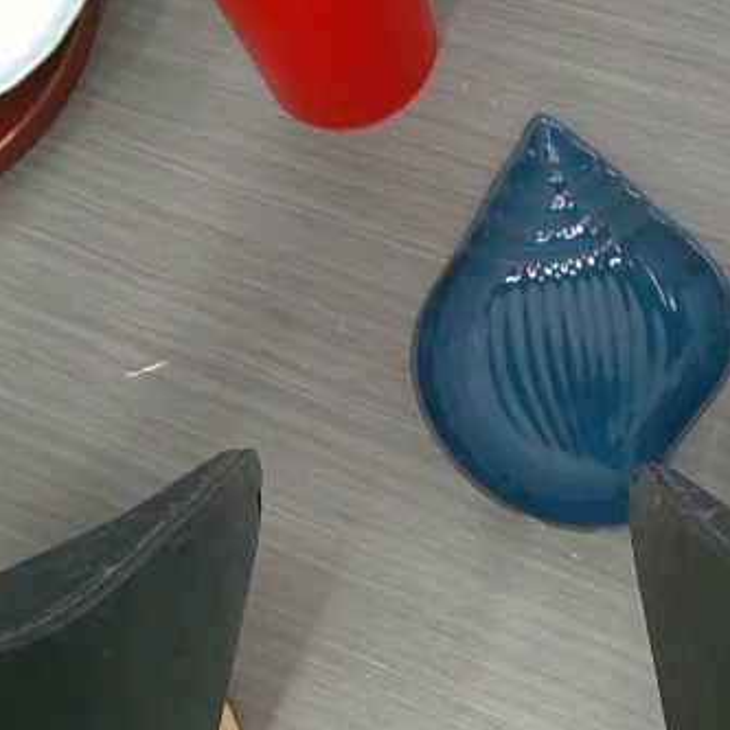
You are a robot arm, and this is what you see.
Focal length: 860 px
Q1. Starting from the middle of the photo, should the arm slide left or right to avoid the blue leaf dish at pixel <577, 332>?
A1. left

Q2. Is the blue leaf dish at pixel <577, 332>'s pixel x-coordinate greater than half the image width?
A2. yes

